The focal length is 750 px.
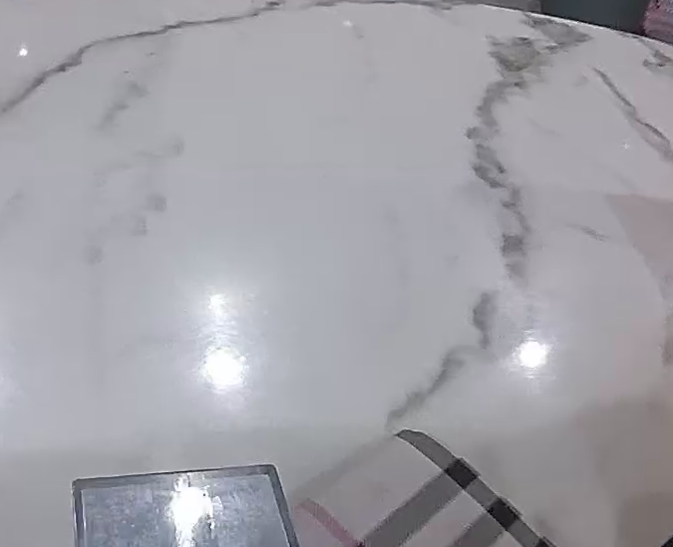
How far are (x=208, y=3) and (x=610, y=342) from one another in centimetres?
29.9

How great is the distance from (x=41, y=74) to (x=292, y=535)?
28.8 cm

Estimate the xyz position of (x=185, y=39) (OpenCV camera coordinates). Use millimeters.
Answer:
(-77, -129, 386)

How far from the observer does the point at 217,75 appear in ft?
1.183

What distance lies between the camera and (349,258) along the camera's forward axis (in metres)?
0.278

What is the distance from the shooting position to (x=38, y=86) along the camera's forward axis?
0.332 m

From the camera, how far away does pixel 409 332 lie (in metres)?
0.256

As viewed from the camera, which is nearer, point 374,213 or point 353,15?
point 374,213

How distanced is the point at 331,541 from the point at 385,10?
1.234ft

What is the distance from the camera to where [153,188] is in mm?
287

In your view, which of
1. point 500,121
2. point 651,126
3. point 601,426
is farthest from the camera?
point 651,126

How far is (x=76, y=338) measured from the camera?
226 mm

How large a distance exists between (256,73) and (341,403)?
20.3 centimetres

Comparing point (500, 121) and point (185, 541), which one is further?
point (500, 121)

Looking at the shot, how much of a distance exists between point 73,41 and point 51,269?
18.1 cm

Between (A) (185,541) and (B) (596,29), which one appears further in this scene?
(B) (596,29)

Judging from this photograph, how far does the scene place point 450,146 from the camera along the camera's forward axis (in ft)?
1.150

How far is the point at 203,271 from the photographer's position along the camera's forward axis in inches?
10.17

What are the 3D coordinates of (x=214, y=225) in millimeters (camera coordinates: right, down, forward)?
(-45, -18, 277)

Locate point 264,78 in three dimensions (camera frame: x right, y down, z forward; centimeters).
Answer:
(-3.3, -9.9, 36.7)

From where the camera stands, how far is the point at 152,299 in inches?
9.62

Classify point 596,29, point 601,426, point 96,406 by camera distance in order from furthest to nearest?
point 596,29, point 601,426, point 96,406

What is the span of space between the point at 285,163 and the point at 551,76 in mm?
217
